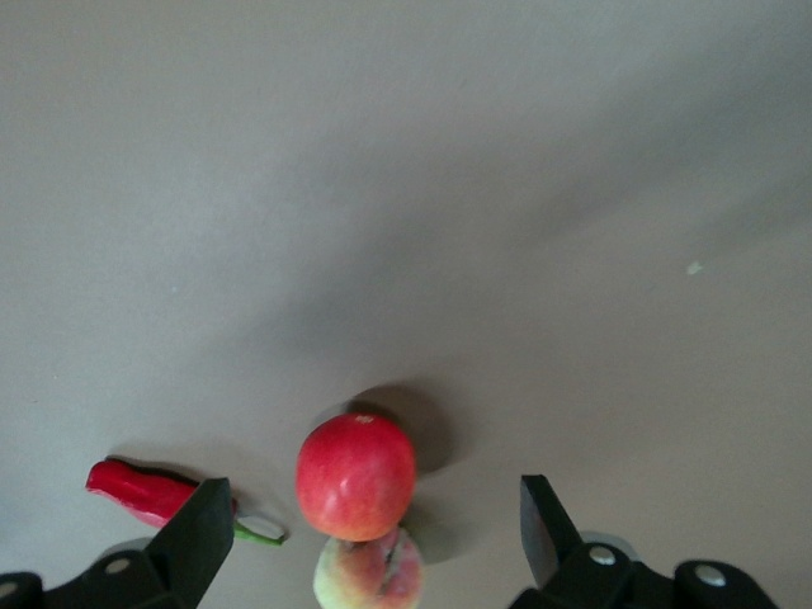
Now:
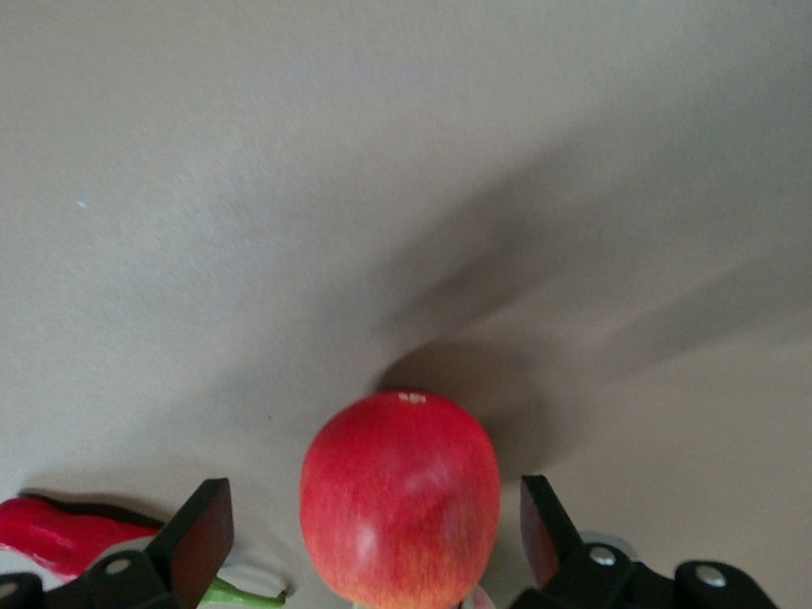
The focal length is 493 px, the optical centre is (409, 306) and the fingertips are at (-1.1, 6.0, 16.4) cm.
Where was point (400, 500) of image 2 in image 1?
[350, 477]
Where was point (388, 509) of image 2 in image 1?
[343, 481]
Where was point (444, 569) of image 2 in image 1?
[371, 515]
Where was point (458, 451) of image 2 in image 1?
[386, 451]
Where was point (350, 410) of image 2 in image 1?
[327, 424]
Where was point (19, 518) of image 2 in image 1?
[109, 474]
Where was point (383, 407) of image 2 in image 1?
[345, 424]
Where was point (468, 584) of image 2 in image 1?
[387, 524]
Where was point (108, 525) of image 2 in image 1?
[169, 483]
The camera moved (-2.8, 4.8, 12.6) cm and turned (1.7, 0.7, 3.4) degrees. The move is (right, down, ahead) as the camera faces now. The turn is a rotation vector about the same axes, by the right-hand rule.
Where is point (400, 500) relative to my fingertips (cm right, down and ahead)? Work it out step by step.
In image 1: (350, 477)
Lens distortion: small
Corrected for the turn = (350, 477) rotated by (-1.7, -0.7, -3.4) degrees = (354, 497)
Disparity in x = 354 - 400 = -46 px
Pixels from centre = 354 - 409 = -55 px
Depth = (focal length * move right - pixels from centre * move ahead) / disparity = (493 * (-2.8) - (-55) * 12.6) / (-46) = (-1380.4 - (-693)) / (-46) = -687.4 / (-46) = 14.9 cm
Right of the camera = (x - centre x) * depth / focal length = (400 - 409) * 14.9 / 493 = -0.3 cm
Down from the camera = (y - centre y) * depth / focal length = (500 - 306) * 14.9 / 493 = 5.9 cm
Offset = (right, down, depth) - fingertips = (-0.3, 5.9, 14.9) - (-1.1, 6.0, 16.4) = (0.8, -0.1, -1.5) cm
Between the fingers? yes
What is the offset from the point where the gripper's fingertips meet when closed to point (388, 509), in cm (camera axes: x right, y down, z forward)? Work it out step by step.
In image 1: (343, 481)
Lens distortion: small
Corrected for the turn = (343, 481) rotated by (-1.7, -0.7, -3.4) degrees = (347, 502)
Disparity in x = 347 - 388 = -41 px
Pixels from centre = 347 - 409 = -62 px
Depth = (focal length * move right - pixels from centre * move ahead) / disparity = (493 * (-2.8) - (-62) * 12.6) / (-41) = (-1380.4 - (-781.2)) / (-41) = -599.2 / (-41) = 14.6 cm
Right of the camera = (x - centre x) * depth / focal length = (388 - 409) * 14.6 / 493 = -0.6 cm
Down from the camera = (y - centre y) * depth / focal length = (509 - 306) * 14.6 / 493 = 6.0 cm
Offset = (right, down, depth) - fingertips = (-0.6, 6.0, 14.6) - (-1.1, 6.0, 16.4) = (0.5, 0.0, -1.8) cm
Between the fingers? yes
